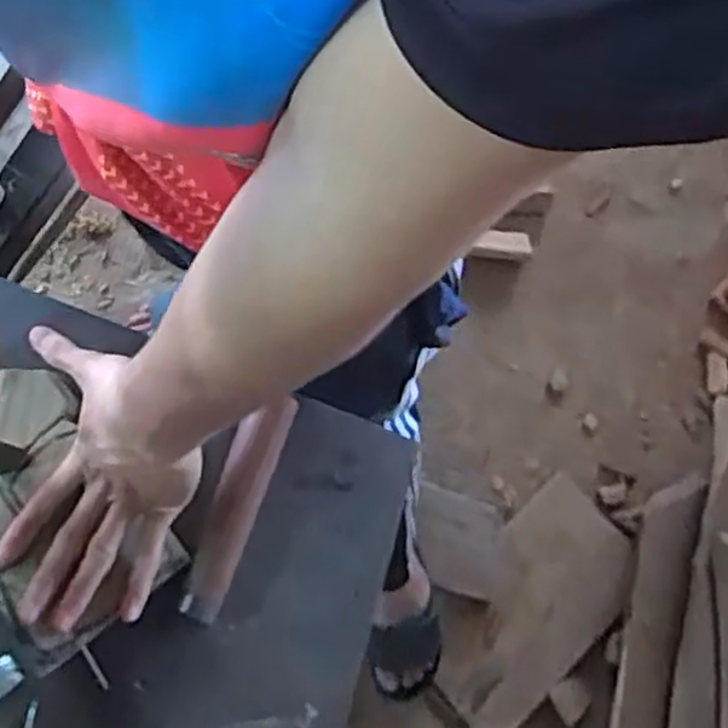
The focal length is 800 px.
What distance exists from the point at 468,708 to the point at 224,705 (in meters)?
0.815

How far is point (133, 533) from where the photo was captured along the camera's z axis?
51.9cm

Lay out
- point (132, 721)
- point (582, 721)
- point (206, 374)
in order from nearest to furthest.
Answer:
point (206, 374) < point (132, 721) < point (582, 721)

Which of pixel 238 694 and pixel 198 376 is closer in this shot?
pixel 198 376

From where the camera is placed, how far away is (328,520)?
0.584m

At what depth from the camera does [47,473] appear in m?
0.526

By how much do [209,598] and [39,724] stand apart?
0.427 ft

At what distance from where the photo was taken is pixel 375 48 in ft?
0.636

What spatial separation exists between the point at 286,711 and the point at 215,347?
0.326 meters

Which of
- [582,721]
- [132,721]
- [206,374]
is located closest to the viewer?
[206,374]

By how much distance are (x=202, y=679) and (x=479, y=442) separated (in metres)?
0.859

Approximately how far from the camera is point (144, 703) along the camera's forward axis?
0.545 m

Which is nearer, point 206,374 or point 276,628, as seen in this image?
point 206,374

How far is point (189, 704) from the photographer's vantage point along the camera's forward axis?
546mm

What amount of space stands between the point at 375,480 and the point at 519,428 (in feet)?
2.647

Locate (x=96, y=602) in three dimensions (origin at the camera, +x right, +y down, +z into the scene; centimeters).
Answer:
(-17.1, 14.4, 52.0)

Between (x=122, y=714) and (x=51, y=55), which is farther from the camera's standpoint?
(x=122, y=714)

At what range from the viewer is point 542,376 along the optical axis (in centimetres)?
139.7

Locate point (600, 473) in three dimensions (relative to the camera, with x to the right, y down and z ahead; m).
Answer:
(0.327, 0.139, 1.370)

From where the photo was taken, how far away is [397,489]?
588 millimetres

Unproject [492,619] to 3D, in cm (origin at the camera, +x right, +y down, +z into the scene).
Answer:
(15.7, 33.7, 131.7)

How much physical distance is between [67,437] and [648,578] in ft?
3.144

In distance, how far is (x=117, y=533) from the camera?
0.514 meters
